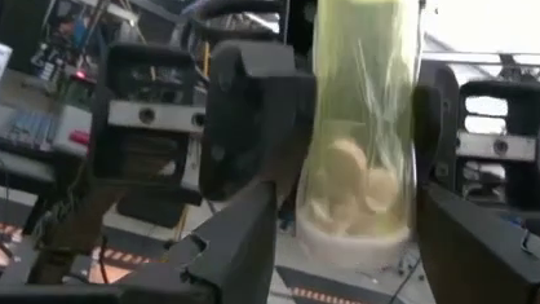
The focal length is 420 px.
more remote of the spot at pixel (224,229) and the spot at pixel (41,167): the spot at pixel (41,167)
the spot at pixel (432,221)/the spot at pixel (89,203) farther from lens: the spot at pixel (89,203)
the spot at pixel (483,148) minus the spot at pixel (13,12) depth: -422 centimetres
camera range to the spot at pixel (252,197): 10 centimetres
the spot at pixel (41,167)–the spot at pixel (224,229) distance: 123 centimetres
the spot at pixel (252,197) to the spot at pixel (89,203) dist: 59 centimetres
